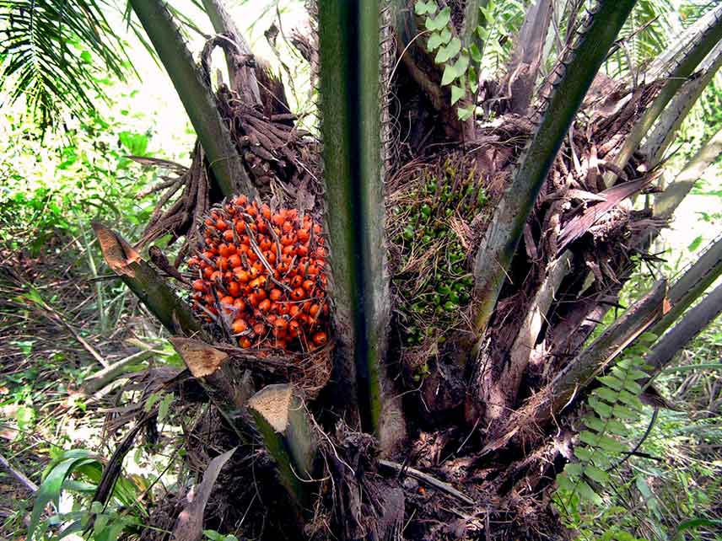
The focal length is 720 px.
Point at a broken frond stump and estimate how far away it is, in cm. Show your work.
Pixel: (287, 439)
Edges: (272, 385), (305, 513)
Size in pixels = √((305 - 272)² + (513 - 385)²) = 132 px
Real size ≈ 27.6 cm
Depth = focal length · real size / size in pixels = 720 · 27.6 / 132 = 150.5 cm
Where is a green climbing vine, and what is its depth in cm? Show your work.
Pixel: (607, 427)
Edges: (579, 498), (648, 333)
Size in pixels = √((648 - 579)² + (498 - 333)²) = 179 px
Real size ≈ 43.4 cm
Depth = focal length · real size / size in pixels = 720 · 43.4 / 179 = 174.6 cm
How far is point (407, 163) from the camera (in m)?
2.009
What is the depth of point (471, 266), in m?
1.792
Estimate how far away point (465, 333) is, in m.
1.787
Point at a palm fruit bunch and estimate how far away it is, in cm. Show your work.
Pixel: (262, 276)
Edges: (222, 206), (306, 350)
Size in pixels = √((306 - 222)² + (350 - 206)²) = 167 px
Real size ≈ 37.9 cm
Depth = focal length · real size / size in pixels = 720 · 37.9 / 167 = 163.4 cm
